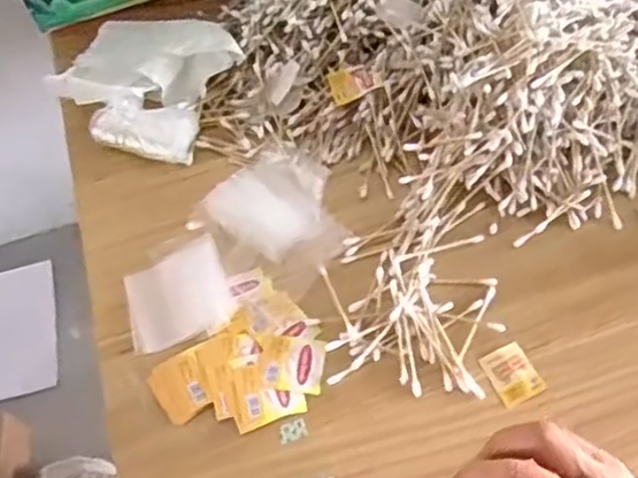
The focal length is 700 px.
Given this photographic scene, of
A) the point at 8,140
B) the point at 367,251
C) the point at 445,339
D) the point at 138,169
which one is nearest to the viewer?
the point at 445,339

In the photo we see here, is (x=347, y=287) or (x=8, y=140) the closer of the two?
(x=347, y=287)

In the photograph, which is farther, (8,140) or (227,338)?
(8,140)

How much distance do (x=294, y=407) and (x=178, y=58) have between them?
33.1cm

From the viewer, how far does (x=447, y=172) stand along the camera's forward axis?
55.3cm

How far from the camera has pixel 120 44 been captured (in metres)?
0.68

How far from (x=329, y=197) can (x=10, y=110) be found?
951 mm

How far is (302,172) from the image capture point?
58.8 cm

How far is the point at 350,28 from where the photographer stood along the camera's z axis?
24.76 inches

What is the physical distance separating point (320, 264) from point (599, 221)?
227mm

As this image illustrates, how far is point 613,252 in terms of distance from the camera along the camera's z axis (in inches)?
21.23

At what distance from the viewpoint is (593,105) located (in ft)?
1.83

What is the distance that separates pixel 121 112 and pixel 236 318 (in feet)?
0.71

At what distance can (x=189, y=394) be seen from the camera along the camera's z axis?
49.4 cm

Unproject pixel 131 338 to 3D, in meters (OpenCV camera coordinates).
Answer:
(-0.137, 0.073, 0.519)

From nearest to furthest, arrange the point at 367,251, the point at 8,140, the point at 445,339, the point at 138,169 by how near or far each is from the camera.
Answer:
the point at 445,339 → the point at 367,251 → the point at 138,169 → the point at 8,140

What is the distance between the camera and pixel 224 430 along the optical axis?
0.48 metres

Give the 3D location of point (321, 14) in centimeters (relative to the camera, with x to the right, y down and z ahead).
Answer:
(0.2, -20.3, 63.3)

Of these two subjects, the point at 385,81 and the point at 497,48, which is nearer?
the point at 497,48

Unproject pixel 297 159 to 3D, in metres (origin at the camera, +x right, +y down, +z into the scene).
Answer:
(-0.018, -0.067, 0.592)

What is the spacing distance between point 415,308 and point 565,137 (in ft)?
0.63

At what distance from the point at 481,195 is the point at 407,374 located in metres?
0.16

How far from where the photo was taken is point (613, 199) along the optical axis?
1.827 feet
